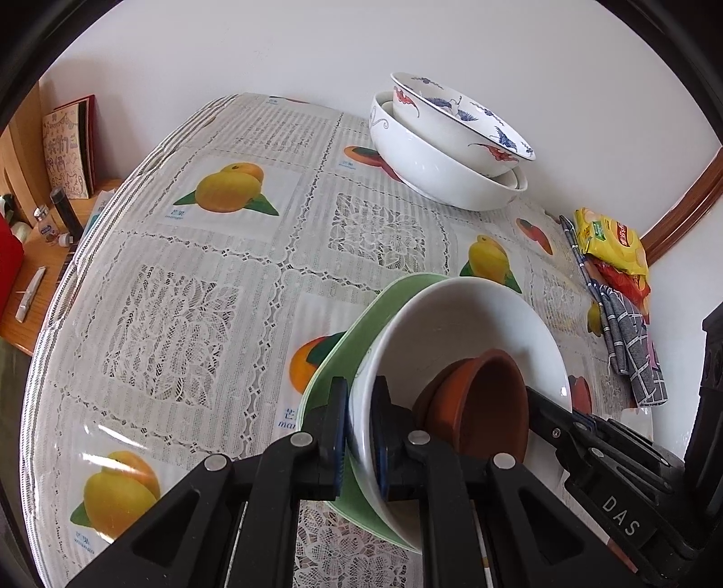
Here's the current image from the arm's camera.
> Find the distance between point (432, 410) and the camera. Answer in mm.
96 mm from the camera.
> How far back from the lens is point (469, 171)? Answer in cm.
Looks like 19.6 cm.
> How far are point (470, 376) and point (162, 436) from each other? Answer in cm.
~15.1 cm
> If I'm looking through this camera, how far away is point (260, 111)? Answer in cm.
It's about 26.4 cm away.
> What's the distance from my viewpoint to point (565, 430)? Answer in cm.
About 9.5 cm.
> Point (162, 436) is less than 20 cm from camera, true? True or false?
true
